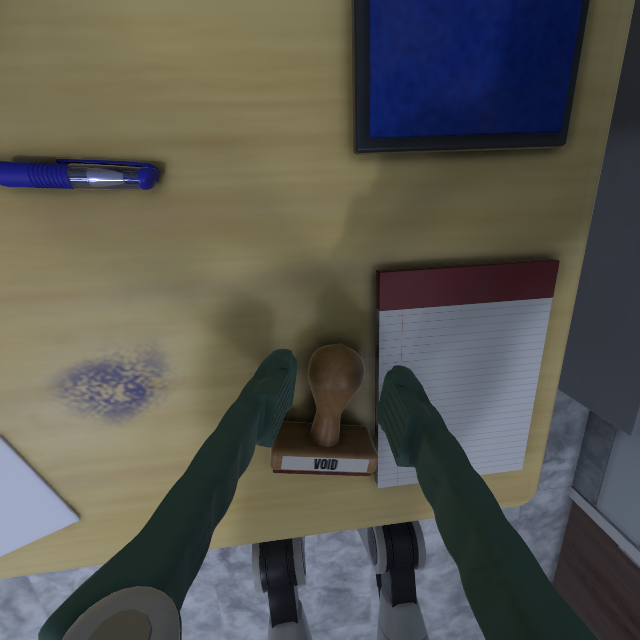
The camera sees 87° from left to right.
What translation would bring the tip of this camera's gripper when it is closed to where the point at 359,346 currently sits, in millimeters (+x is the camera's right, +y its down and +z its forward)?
(15, -19, 31)

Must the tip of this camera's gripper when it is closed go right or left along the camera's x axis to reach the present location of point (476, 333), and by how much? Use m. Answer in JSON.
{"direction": "right", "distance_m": 0.084}

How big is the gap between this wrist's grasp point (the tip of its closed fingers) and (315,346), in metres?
0.04

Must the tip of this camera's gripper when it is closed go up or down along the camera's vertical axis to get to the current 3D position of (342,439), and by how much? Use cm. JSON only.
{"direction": "down", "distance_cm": 3.7}

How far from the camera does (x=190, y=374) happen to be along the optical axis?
197 mm

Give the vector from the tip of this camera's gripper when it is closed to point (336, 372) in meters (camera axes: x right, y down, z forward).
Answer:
(-0.001, -0.008, 0.001)

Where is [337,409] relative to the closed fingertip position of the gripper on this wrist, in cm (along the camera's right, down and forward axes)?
(0.1, 1.5, 1.4)

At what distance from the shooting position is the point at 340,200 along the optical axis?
0.581ft

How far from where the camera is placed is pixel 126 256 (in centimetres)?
17.3

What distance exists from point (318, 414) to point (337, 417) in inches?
0.43

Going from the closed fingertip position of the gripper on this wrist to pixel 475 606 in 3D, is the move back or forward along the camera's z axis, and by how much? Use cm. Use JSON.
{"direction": "back", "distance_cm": 8.8}

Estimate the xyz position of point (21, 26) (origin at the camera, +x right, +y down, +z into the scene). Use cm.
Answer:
(-12.4, -12.2, 14.1)

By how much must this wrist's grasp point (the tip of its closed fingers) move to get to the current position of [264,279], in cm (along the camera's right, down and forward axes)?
(-4.0, -5.7, 1.2)

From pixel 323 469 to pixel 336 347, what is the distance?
0.07 meters

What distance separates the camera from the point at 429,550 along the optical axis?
134.3 cm

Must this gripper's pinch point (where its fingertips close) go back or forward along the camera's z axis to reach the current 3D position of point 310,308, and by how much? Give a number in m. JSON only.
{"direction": "forward", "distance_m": 0.020}

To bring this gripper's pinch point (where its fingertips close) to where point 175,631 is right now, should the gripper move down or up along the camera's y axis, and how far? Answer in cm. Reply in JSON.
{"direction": "down", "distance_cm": 1.7}

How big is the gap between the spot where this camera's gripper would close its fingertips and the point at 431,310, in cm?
7.1

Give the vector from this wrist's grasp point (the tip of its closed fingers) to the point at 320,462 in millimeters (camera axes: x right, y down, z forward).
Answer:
(-9, 45, 17)
